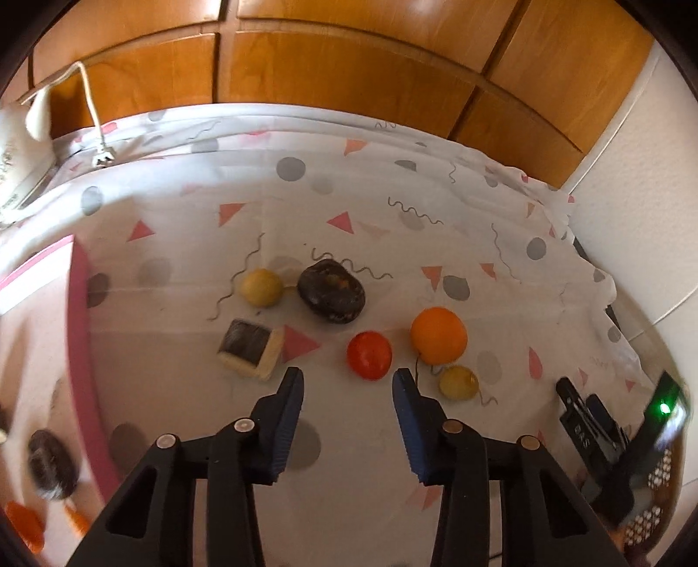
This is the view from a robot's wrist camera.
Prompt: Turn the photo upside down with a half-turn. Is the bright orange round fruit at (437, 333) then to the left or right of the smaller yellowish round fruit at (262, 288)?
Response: Left

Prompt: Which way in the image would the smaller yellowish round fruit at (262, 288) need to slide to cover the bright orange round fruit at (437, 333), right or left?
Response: Right

